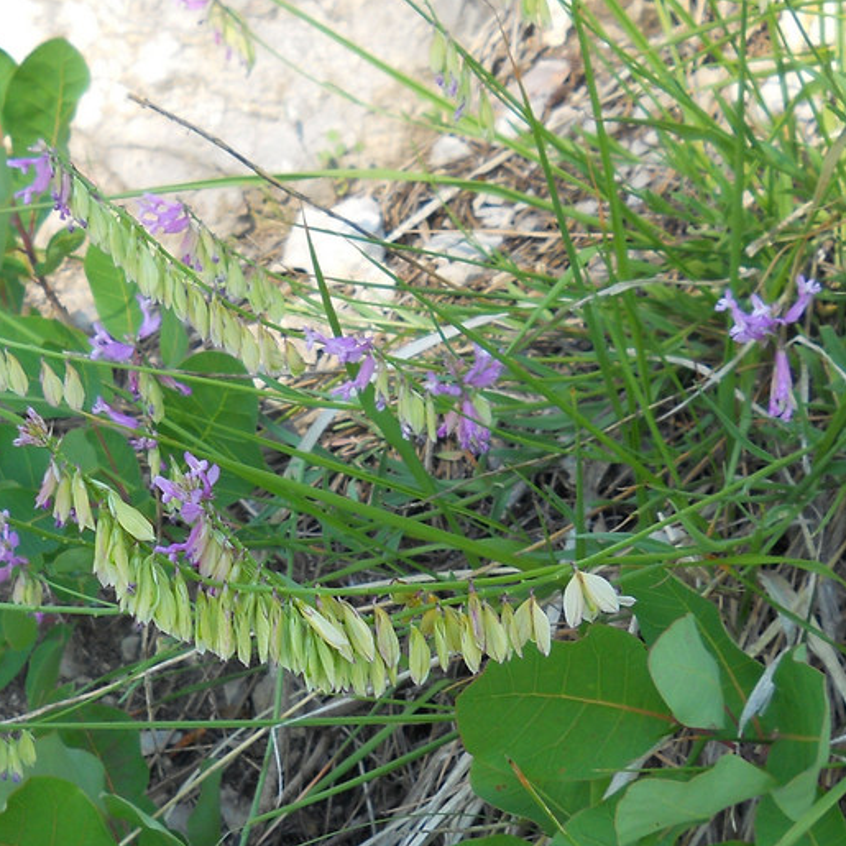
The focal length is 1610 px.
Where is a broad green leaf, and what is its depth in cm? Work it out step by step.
Position in the image: (565, 710)
Edges: (460, 728), (659, 694)
Apparent span = √((659 - 460)² + (728 - 694)²) = 202 px
Real span ≈ 4.7 cm
Distance from the camera = focal length · real span / apparent span = 1610 · 4.7 / 202 = 37.5 cm
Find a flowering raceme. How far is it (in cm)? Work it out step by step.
Position in the image: (767, 331)
Edges: (758, 296), (781, 418)
Apparent span = √((781 - 758)² + (418 - 296)²) = 124 px
Real span ≈ 2.9 cm
Distance from the camera = focal length · real span / apparent span = 1610 · 2.9 / 124 = 37.7 cm
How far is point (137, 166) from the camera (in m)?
0.636
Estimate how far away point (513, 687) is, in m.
0.370
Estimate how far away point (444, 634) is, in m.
0.327
